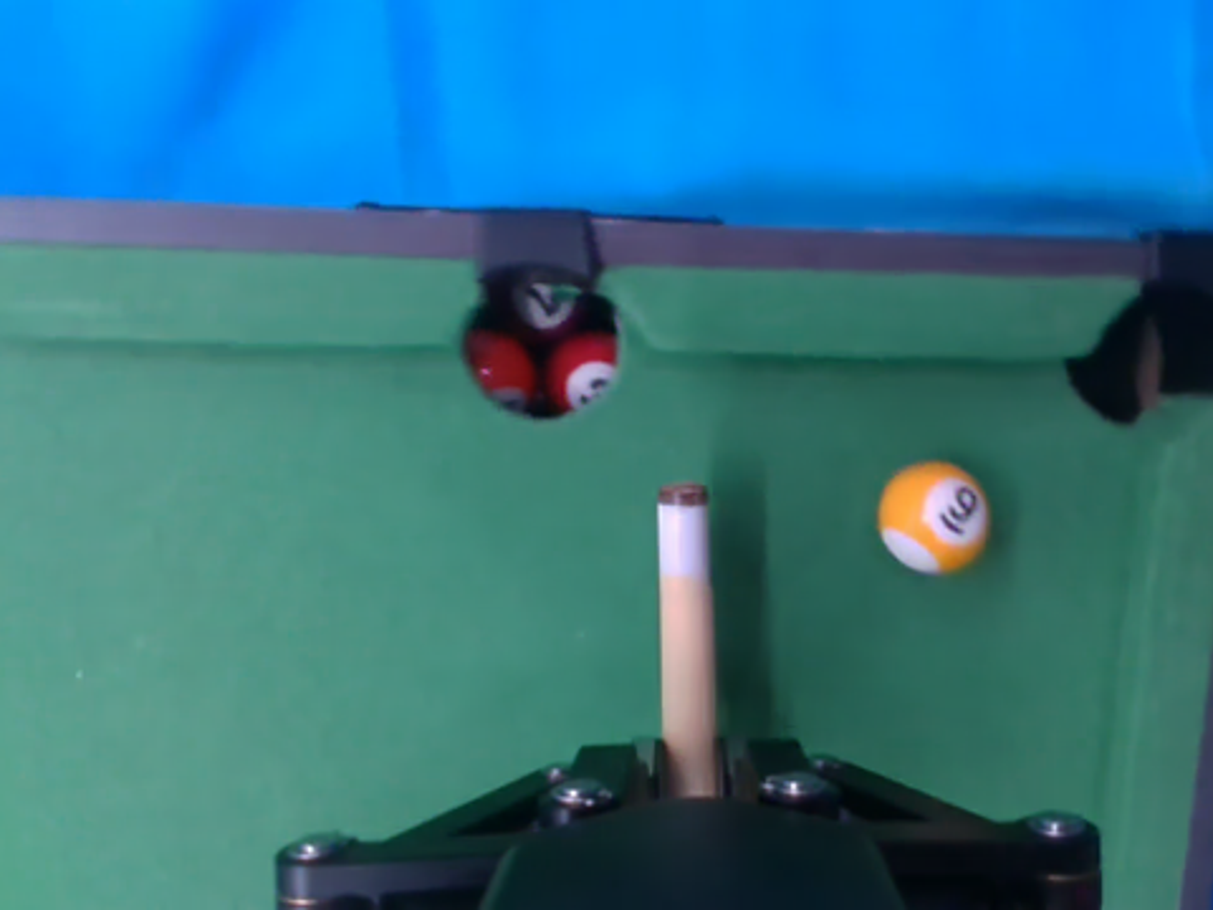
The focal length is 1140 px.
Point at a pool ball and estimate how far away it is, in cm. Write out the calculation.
Location: (936, 506)
Endpoints: (932, 463), (932, 572)
Size in pixels = 572 - 463 = 109 px
Real size ≈ 2.5 cm
Depth = focal length · real size / size in pixels = 1140 · 2.5 / 109 = 26.1 cm
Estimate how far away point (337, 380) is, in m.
0.26
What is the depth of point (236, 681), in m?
0.27
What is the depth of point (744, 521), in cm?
27.9
